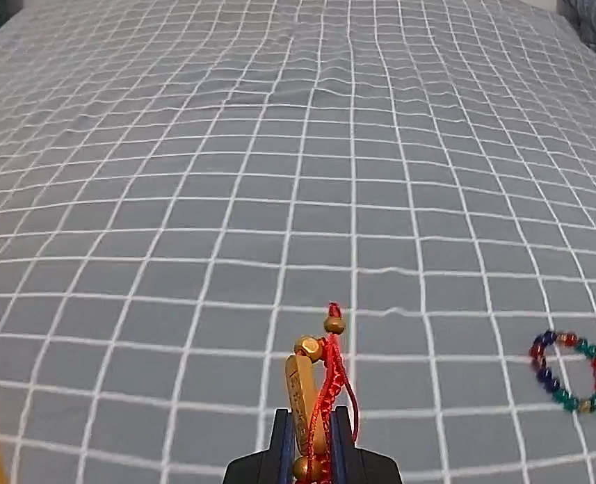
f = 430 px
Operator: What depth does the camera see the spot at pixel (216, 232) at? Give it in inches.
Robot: 12.7 in or so.
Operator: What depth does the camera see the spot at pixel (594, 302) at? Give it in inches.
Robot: 11.1 in or so.
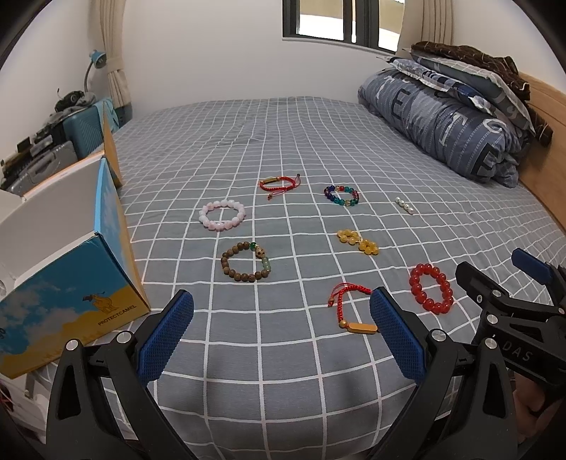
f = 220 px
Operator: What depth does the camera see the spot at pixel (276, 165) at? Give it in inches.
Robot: 19.3 in or so.
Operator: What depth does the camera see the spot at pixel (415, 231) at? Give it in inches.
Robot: 12.0 in or so.
